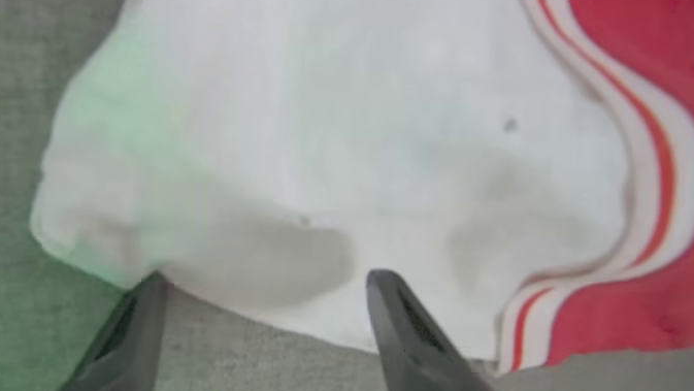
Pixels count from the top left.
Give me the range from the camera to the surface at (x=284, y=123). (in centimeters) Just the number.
11.4
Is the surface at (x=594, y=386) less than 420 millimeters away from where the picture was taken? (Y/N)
Y.
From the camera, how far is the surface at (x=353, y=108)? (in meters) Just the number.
0.122
